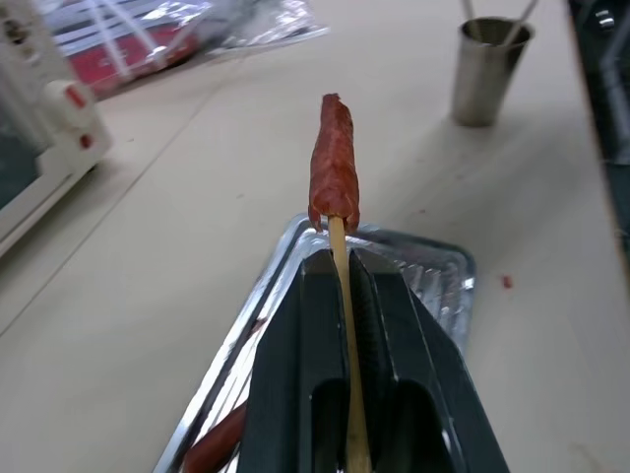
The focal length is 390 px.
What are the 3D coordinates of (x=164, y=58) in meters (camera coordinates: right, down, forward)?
(-0.182, -0.225, 0.478)

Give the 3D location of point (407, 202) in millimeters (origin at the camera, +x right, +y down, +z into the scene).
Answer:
(78, -31, 322)

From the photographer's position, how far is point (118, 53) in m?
0.46

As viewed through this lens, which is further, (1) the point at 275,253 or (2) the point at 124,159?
(2) the point at 124,159

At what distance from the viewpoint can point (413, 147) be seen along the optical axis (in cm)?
37.1

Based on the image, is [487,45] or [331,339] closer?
[331,339]

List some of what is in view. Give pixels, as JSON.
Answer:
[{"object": "wooden skewer", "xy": [345, 297]}]

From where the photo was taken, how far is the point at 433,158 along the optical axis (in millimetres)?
357

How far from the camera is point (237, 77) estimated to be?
0.50m

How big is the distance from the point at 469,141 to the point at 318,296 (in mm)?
347

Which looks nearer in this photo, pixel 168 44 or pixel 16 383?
pixel 16 383

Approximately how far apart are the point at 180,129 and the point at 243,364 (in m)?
0.30

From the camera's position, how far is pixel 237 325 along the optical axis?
0.837 feet

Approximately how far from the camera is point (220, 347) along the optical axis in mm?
250

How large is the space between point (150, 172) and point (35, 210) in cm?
10.8

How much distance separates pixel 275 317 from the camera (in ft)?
0.24

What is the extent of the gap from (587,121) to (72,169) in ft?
1.56

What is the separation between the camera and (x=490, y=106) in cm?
36.7
